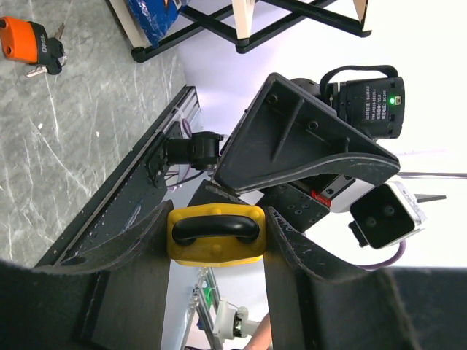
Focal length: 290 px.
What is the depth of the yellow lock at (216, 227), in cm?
12.9
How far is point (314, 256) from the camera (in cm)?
8.1
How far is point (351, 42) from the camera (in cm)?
72.7
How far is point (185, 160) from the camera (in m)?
0.676
